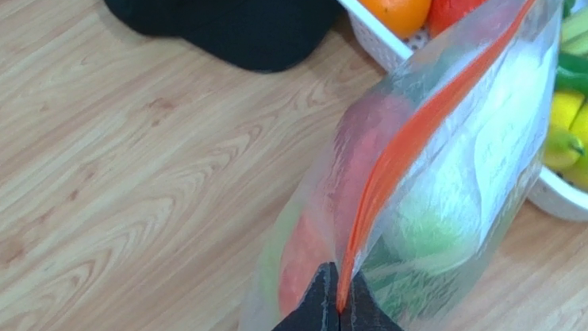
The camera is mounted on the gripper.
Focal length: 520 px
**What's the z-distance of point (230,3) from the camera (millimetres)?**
498 millimeters.

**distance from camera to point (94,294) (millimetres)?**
432 millimeters.

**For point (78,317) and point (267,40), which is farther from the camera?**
Point (267,40).

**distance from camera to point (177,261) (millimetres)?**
436 millimeters.

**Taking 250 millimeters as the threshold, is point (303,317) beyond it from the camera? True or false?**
False.

